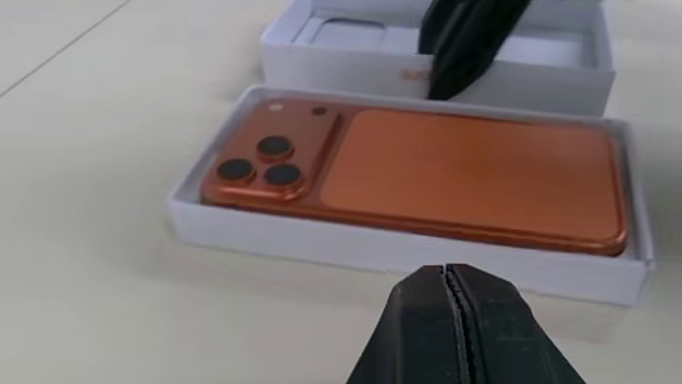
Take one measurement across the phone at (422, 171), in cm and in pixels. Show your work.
Actual size ≈ 15.4 cm
Opposite edges: (221, 151), (623, 192)
Apparent size = √((623 - 221)² + (192 - 151)²) = 404 px
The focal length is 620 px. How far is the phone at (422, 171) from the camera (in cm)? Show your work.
Distance from the camera = focal length × actual size / apparent size = 620 × 15.4 / 404 = 23.6 cm
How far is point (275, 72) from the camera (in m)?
0.323
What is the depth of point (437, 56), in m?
0.289
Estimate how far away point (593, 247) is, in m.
0.205
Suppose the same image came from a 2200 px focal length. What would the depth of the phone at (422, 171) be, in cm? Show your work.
Distance from the camera = focal length × actual size / apparent size = 2200 × 15.4 / 404 = 83.9 cm
